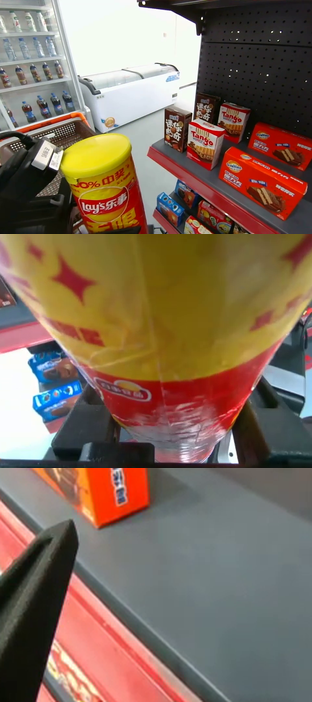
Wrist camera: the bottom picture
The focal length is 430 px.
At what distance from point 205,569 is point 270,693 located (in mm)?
85

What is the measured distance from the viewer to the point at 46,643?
0.346 ft

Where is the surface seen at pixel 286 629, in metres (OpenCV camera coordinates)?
(0.071, 0.024, 0.227)

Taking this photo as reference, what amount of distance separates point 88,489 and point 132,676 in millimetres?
123

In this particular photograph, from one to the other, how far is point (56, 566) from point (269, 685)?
0.134m

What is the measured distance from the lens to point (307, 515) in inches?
11.20

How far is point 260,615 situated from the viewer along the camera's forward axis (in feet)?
0.767

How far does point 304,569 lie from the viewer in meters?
0.252

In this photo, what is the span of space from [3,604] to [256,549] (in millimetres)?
195

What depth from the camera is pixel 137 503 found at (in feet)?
0.969

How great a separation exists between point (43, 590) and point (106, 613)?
137mm

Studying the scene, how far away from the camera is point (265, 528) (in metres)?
0.277

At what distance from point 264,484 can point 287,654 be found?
14.7 centimetres

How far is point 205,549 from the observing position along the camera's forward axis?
266mm

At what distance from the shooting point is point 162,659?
0.717ft

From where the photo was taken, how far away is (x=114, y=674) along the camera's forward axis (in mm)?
235

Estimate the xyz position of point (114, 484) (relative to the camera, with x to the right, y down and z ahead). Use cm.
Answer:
(-2.7, -6.6, 27.9)

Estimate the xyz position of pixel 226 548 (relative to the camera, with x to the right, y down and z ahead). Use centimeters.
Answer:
(4.5, -2.3, 26.6)
